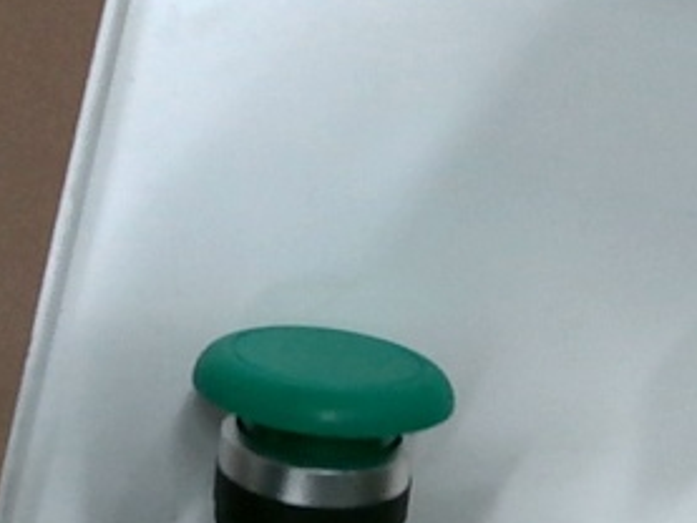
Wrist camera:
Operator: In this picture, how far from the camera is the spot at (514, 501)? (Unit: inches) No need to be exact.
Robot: 9 inches
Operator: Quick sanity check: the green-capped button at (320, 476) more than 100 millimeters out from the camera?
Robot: yes
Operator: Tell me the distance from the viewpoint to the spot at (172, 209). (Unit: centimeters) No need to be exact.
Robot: 23 centimeters
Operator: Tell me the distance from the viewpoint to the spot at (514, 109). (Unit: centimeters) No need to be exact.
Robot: 23 centimeters
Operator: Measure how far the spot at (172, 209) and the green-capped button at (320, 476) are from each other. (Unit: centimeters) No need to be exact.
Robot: 7 centimeters
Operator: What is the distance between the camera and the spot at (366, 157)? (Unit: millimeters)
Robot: 227 millimeters
